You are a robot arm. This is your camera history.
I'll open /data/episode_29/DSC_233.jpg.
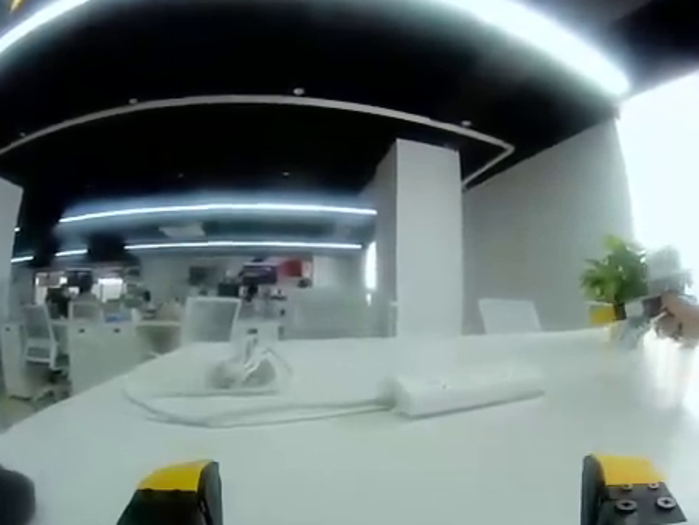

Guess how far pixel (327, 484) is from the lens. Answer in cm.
17.1 cm
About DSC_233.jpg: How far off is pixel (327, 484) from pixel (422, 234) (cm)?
301.2 cm
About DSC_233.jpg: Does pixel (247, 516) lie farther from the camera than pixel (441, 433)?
no
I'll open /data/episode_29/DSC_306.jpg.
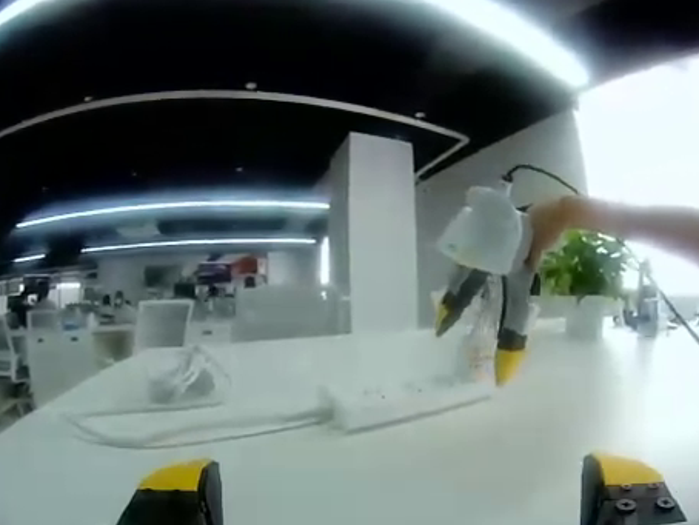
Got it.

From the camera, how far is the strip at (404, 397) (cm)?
30.7 cm
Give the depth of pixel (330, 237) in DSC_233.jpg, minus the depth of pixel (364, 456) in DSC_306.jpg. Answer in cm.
469.9 cm
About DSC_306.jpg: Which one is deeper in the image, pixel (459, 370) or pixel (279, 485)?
pixel (459, 370)
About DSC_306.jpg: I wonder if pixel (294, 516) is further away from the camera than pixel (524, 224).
no
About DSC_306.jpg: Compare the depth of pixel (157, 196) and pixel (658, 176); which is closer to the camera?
pixel (658, 176)
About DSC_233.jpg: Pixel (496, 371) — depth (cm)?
33.9 cm
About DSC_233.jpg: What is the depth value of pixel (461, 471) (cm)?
17.7 cm
